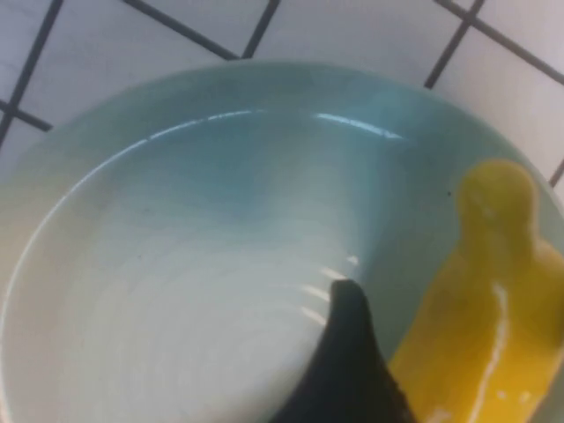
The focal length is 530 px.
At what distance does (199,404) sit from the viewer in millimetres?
185

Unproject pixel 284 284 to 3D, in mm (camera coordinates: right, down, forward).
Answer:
(1, 20, 178)

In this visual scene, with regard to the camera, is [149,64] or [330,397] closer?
[330,397]

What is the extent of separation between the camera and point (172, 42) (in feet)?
0.50

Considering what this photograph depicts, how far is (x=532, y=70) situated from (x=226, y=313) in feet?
0.41

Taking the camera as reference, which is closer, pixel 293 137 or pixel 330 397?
pixel 330 397

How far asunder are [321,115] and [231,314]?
0.07 m

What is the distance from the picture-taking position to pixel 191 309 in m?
0.18

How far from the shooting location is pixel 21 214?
156 mm

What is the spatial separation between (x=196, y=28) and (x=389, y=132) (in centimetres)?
6.5

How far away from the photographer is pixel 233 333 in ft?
0.59

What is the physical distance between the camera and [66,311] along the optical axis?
17.0cm

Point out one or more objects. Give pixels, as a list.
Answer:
- banana (476, 327)

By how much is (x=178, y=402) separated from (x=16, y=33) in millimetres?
125

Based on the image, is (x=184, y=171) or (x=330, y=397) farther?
(x=184, y=171)

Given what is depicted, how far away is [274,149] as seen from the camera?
0.17 metres

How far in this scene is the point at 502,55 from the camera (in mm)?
167

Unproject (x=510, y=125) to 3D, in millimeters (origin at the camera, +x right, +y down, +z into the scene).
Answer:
(73, -31, 171)
